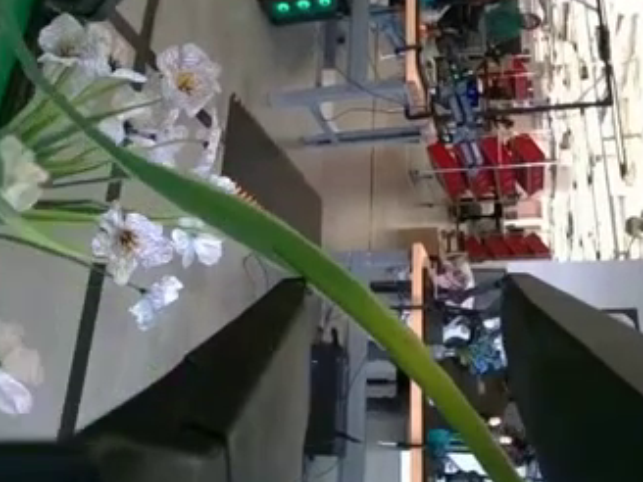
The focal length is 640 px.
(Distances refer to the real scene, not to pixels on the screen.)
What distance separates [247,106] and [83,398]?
1.571 metres

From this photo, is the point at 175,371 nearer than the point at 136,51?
Yes

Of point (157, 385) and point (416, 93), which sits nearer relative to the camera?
point (157, 385)

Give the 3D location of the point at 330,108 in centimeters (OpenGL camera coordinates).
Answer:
(4.8, 69.5, -329.8)

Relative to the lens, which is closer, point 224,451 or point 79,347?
point 224,451

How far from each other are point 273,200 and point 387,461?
54.67 inches

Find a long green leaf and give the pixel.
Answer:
(340, 285)

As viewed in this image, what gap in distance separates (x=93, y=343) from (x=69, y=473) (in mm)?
2109

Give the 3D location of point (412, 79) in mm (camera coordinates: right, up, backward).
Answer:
(408, 724, -2797)

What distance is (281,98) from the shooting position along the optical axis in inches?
133.42

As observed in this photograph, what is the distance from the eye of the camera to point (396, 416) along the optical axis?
3.068 meters

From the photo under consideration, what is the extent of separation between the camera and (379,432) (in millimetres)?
3077

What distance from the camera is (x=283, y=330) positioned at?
0.084m

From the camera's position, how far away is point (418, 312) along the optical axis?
273.1cm

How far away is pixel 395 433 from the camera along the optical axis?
10.008ft

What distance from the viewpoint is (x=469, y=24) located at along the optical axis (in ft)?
11.285

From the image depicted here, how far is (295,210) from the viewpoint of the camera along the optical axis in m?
3.348
